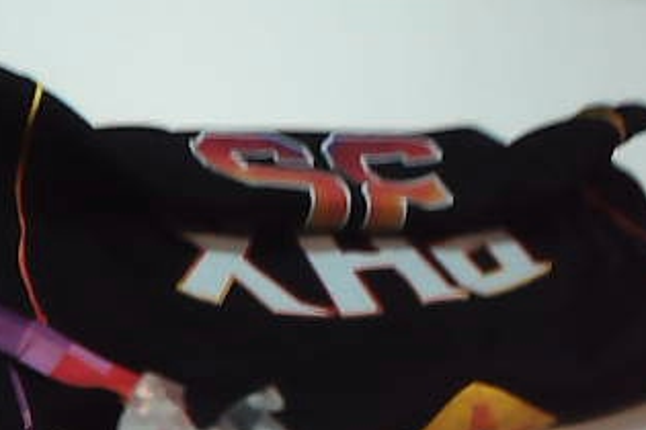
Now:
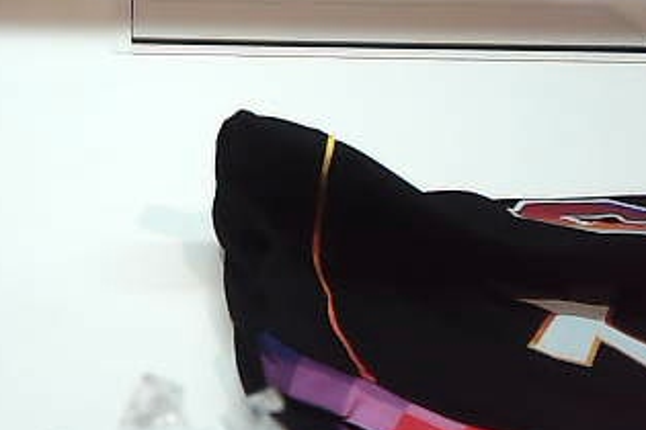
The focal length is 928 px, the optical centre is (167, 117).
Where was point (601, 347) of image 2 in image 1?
[234, 285]
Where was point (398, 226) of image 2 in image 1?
[90, 171]
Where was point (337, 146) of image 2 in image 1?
[43, 96]
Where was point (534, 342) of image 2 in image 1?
[181, 282]
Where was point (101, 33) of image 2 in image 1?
out of view
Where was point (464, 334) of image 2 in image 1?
[129, 273]
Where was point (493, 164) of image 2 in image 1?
[189, 84]
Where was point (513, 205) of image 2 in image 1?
[192, 139]
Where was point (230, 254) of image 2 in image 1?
out of view
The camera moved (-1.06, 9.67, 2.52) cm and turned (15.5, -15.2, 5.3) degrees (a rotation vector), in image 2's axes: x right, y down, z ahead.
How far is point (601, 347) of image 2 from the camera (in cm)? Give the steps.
Match in image 1: (234, 285)
Lens distortion: small
Without the rotation = (234, 285) rotated by (-15.5, 15.2, -5.3) degrees = (544, 565)
Shift in y = 565 − 347 = 218 px
Pixels from centre = 565 − 117 = 448 px
Depth = (focal length × move down − pixels from centre × move ahead) / shift = (928 × 9.67 − 448 × 2.52) / 218 = (8973.76 − 1128.96) / 218 = 7844.8 / 218 = 36.0 cm
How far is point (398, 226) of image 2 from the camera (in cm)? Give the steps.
Match in image 1: (90, 171)
Lens distortion: small
Without the rotation = (90, 171) rotated by (-15.5, 15.2, -5.3) degrees = (360, 433)
Shift in y = 433 − 226 = 207 px
Pixels from centre = 433 − 117 = 316 px
Depth = (focal length × move down − pixels from centre × move ahead) / shift = (928 × 9.67 − 316 × 2.52) / 207 = (8973.76 − 796.32) / 207 = 8177.44 / 207 = 39.5 cm
